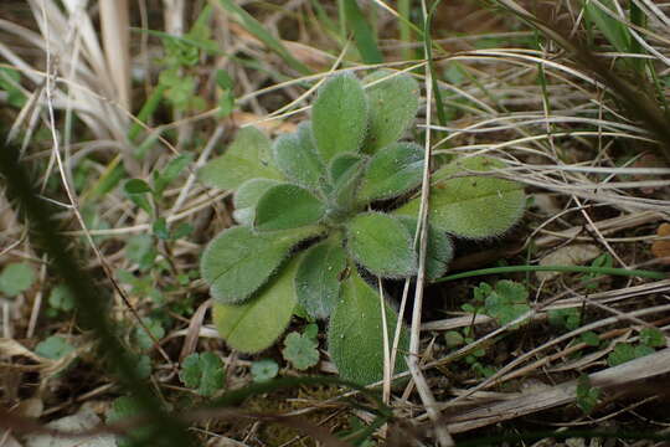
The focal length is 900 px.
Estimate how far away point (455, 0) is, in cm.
33.8
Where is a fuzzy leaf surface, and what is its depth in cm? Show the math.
Pixel: (472, 200)
Opposite edges: (395, 211), (525, 200)
Span in pixels = √((525 − 395)² + (211 − 200)²) = 130 px
Actual span ≈ 3.6 cm
Distance from the camera = focal length × actual span / span in pixels = 900 × 3.6 / 130 = 24.9 cm
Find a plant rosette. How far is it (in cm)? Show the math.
Pixel: (339, 220)
Opposite edges: (215, 322), (490, 158)
Span in pixels = √((490 − 215)² + (322 − 158)²) = 320 px
Actual span ≈ 9.1 cm
Distance from the camera = focal length × actual span / span in pixels = 900 × 9.1 / 320 = 25.6 cm
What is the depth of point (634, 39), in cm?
25.3
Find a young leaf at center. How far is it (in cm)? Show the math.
Pixel: (339, 117)
Opposite edges: (329, 162), (346, 73)
Span in pixels = √((346 − 329)² + (162 − 73)²) = 91 px
Actual span ≈ 2.6 cm
Distance from the camera = focal length × actual span / span in pixels = 900 × 2.6 / 91 = 25.7 cm
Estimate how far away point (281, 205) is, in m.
0.244
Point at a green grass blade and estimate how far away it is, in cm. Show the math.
Pixel: (557, 268)
Opposite edges: (436, 281), (666, 273)
Span in pixels = √((666 − 436)² + (281 − 273)²) = 230 px
Actual span ≈ 5.9 cm
Distance from the camera = focal length × actual span / span in pixels = 900 × 5.9 / 230 = 23.1 cm
